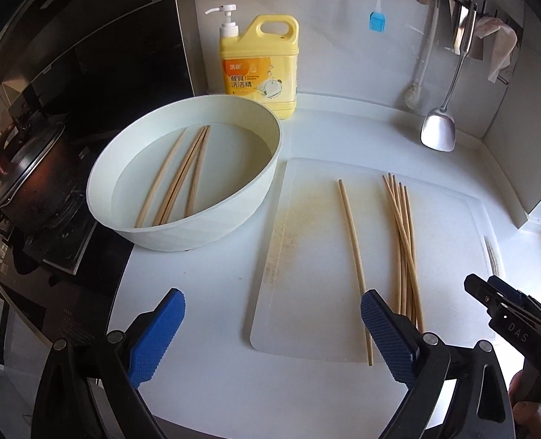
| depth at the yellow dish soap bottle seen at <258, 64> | 319 millimetres |
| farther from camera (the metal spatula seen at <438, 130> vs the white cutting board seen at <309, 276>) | The metal spatula |
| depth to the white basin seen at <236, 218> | 244 millimetres |
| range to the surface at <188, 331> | 206 millimetres |
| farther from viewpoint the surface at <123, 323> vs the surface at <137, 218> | The surface at <137, 218> |
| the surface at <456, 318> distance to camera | 183 millimetres |
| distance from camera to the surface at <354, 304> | 208 millimetres |
